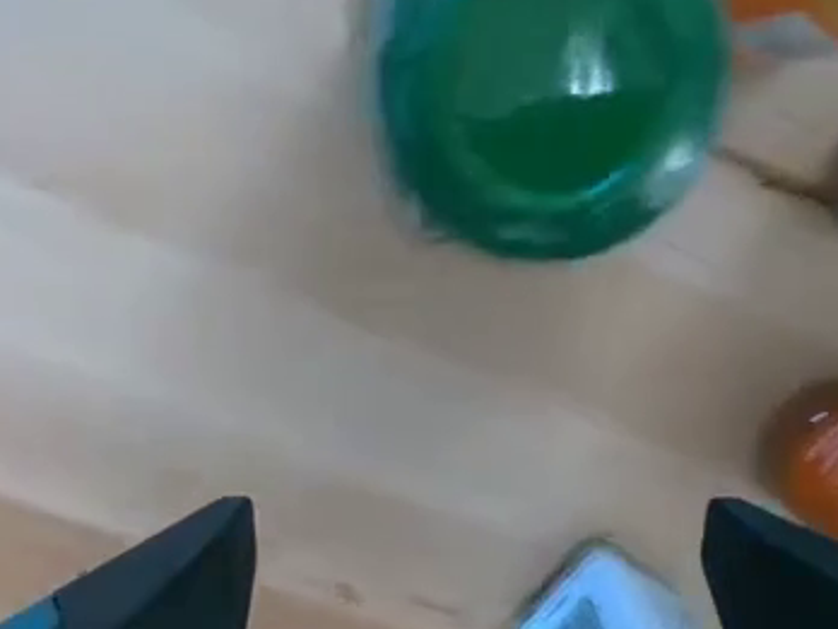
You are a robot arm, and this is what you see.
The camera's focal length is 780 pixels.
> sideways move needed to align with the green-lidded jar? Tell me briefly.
For the green-lidded jar: 0.008 m to the right.
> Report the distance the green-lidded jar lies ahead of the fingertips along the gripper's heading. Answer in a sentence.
I'd say 0.016 m.
